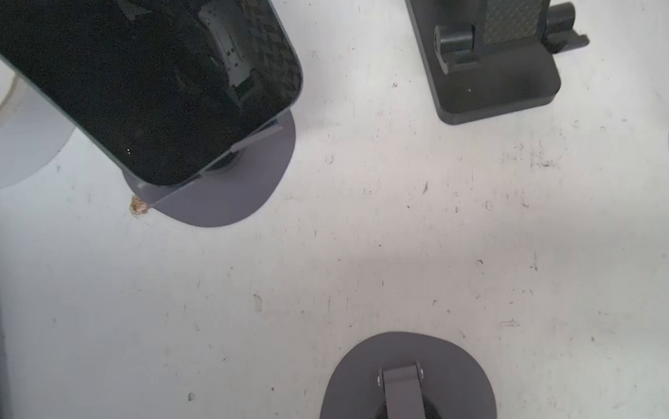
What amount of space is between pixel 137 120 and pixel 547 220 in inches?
7.28

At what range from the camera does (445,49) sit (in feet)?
0.561

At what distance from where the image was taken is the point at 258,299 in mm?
175

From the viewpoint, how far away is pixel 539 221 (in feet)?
0.551

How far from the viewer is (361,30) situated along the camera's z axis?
224mm

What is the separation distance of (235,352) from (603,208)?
0.208 m

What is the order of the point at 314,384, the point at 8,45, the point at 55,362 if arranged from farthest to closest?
the point at 55,362 → the point at 314,384 → the point at 8,45

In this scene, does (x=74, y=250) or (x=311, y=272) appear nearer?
(x=311, y=272)

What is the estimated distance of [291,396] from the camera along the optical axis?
0.156m

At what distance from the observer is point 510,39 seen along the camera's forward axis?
16.7cm

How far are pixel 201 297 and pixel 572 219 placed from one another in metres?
0.199

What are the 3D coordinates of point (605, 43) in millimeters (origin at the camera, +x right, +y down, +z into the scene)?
(170, -98, 201)

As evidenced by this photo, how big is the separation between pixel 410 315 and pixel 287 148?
0.354 feet

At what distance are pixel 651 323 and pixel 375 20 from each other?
22.5 cm

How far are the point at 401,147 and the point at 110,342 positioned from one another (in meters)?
0.172

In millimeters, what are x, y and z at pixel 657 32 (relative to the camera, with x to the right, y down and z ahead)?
(206, -108, 199)

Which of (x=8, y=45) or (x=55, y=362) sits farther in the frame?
(x=55, y=362)

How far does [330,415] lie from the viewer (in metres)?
0.150

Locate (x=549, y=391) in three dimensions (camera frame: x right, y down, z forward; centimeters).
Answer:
(10.5, 8.2, 13.8)

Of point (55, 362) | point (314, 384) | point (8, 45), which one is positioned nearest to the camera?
point (8, 45)

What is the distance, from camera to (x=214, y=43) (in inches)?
5.34

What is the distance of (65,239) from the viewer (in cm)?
20.0

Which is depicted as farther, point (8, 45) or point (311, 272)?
point (311, 272)
